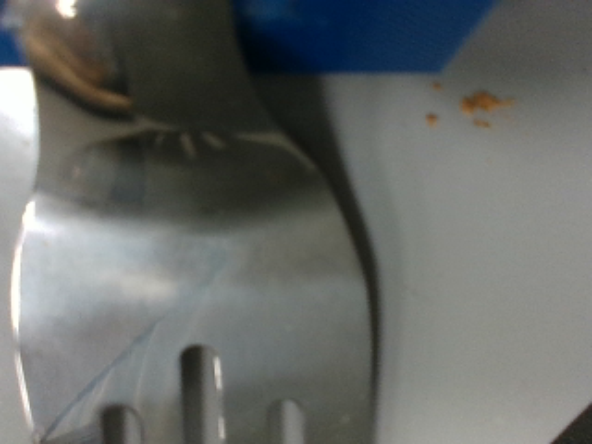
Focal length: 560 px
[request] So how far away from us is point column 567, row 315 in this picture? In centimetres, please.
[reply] 7.7
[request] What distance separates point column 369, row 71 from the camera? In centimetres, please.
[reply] 6.7
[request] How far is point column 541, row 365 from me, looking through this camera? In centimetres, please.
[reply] 7.9
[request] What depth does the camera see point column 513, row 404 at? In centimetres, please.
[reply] 8.1
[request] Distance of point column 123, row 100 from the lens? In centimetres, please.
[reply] 6.7
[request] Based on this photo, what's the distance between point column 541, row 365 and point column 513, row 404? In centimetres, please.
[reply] 0.7
